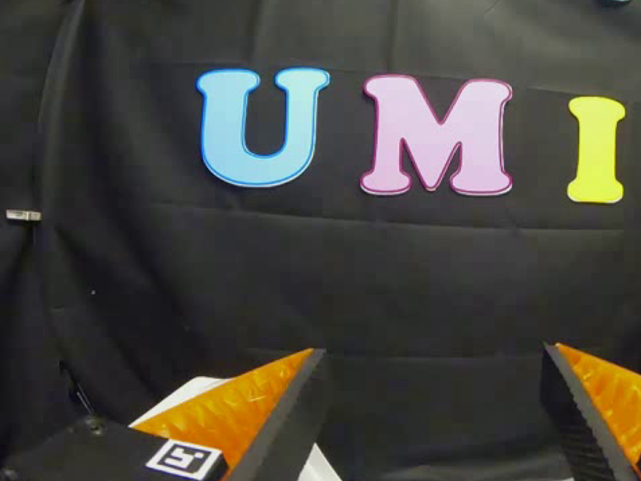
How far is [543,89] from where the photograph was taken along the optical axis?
0.887 m

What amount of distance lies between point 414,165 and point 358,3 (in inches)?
19.36

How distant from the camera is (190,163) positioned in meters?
1.017

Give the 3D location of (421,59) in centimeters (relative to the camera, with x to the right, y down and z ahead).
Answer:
(21.9, -48.0, 92.2)

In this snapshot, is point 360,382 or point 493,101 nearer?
point 493,101

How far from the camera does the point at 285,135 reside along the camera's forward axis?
97.8cm

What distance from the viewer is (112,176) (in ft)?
3.462

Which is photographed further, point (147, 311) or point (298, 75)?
point (147, 311)

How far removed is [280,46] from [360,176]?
41.7 cm

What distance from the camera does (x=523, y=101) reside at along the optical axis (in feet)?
2.945

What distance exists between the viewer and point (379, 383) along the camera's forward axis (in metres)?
1.019

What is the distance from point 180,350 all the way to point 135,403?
1.060ft

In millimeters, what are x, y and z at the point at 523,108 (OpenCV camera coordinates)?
(465, -350, 899)

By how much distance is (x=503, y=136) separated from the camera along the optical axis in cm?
91.2

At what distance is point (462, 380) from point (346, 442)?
372 millimetres

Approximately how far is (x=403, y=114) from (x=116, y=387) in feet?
3.951

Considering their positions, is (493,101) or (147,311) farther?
(147,311)

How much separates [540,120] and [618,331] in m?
0.667

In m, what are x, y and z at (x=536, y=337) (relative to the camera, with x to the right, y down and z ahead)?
(0.500, 0.290, 0.954)

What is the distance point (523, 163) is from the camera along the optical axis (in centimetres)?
91.1

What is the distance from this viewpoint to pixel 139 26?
40.28 inches
